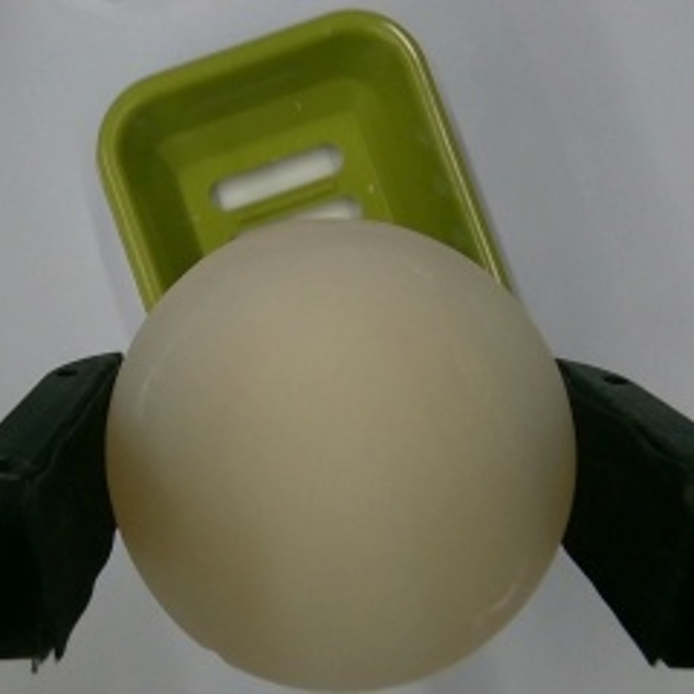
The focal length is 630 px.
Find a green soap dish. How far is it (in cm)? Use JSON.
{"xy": [287, 128], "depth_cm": 19.7}
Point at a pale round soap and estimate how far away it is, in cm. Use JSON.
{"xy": [342, 438], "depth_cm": 7.5}
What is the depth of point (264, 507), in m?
0.077
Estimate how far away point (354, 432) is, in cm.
7.5
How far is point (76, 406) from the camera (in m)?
0.082
